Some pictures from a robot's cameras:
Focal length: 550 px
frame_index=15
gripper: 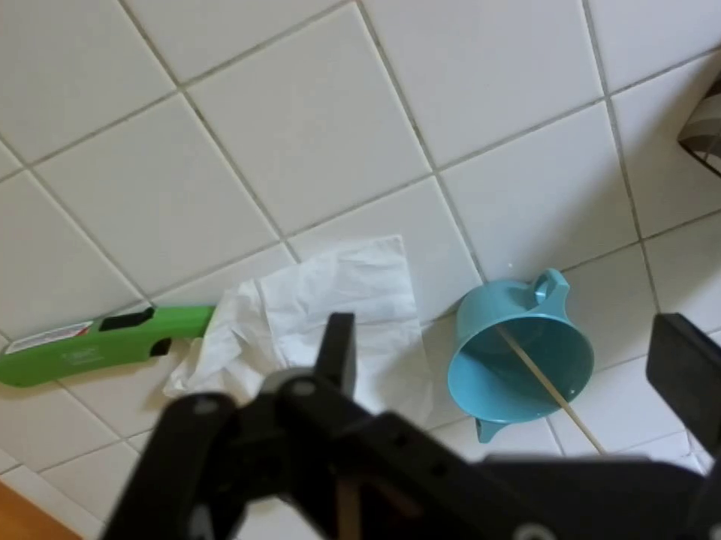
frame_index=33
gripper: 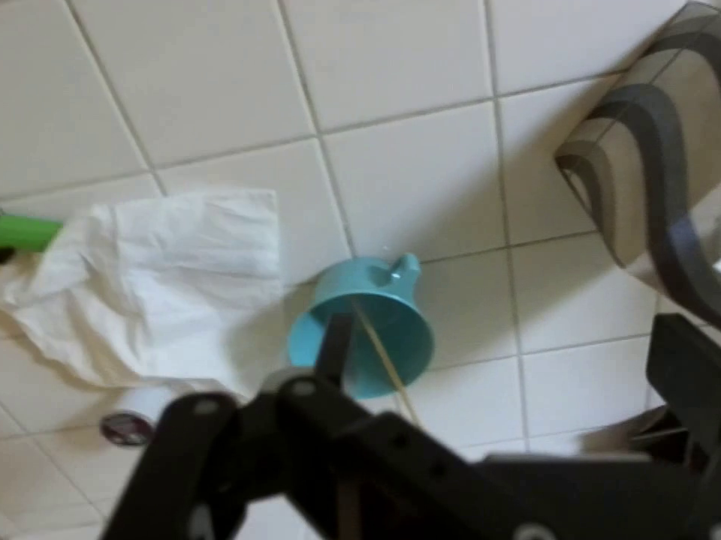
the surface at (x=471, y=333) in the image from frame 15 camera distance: 13 inches
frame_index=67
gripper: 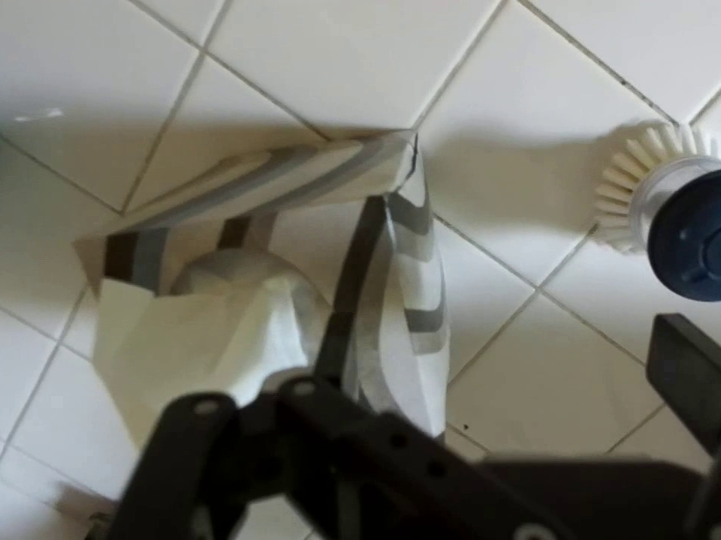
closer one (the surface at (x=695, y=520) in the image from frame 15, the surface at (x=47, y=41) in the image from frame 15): the surface at (x=695, y=520) in the image from frame 15
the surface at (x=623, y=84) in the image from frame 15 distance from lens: 12 inches
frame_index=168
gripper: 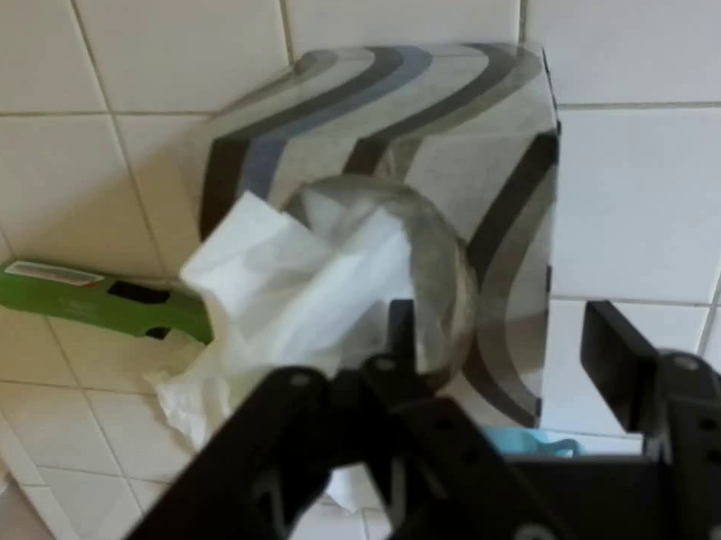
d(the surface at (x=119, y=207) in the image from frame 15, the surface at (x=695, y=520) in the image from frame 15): 14 inches
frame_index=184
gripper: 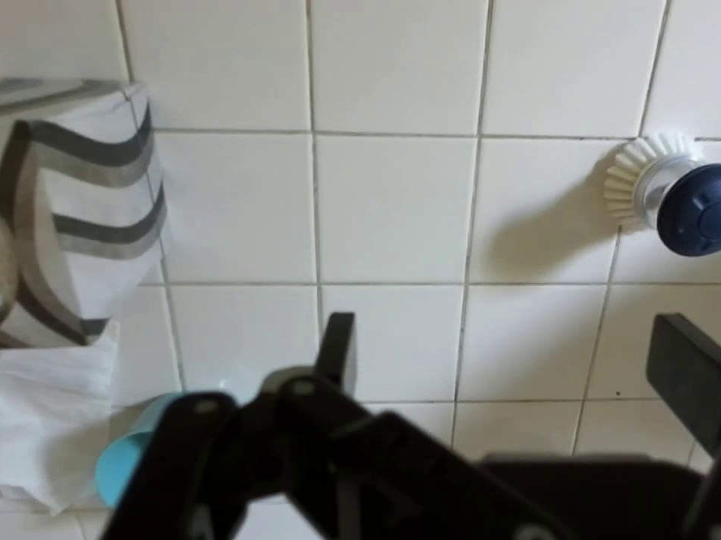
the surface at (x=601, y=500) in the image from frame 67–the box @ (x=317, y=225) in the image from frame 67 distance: 5 inches
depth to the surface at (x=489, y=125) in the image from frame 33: 13 inches
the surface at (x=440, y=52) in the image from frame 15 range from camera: 12 inches
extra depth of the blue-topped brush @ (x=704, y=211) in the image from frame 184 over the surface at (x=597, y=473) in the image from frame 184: 8 inches
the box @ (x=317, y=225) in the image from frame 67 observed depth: 7 inches
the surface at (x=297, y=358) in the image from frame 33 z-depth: 15 inches
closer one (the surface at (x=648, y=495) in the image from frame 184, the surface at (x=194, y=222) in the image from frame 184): the surface at (x=648, y=495) in the image from frame 184
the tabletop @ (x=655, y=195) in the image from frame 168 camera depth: 11 inches
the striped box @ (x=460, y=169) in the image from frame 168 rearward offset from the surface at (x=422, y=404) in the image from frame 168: 2 inches
